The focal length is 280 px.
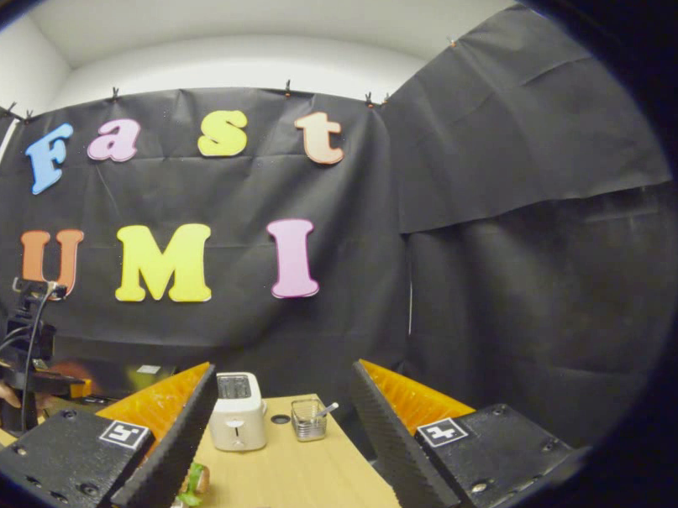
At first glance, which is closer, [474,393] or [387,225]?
[474,393]

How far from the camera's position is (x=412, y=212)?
38.18 inches

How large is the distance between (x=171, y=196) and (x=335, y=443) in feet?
3.39

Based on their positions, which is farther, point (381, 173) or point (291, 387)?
point (381, 173)

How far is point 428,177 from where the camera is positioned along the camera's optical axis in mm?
880

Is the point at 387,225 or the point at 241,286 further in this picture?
the point at 387,225

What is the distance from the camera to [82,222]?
62.7 cm

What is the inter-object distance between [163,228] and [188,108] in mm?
599

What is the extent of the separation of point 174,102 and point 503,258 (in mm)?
1331

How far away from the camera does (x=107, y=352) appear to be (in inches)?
24.61

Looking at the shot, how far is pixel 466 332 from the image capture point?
72.7 centimetres

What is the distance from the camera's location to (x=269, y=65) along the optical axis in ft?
3.33

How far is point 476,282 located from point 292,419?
0.65 meters

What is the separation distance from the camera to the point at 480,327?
67.8cm

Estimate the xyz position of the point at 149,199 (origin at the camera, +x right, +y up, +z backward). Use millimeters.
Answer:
(-663, 235, -775)

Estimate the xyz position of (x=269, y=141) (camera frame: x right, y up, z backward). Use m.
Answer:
(-0.253, 0.512, -0.963)

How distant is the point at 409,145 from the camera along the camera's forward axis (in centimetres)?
95.9

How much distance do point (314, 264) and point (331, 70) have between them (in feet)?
3.76

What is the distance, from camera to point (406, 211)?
1.01m

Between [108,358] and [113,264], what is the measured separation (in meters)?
0.40

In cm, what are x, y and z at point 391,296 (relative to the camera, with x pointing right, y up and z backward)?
(20.9, -18.2, -101.6)
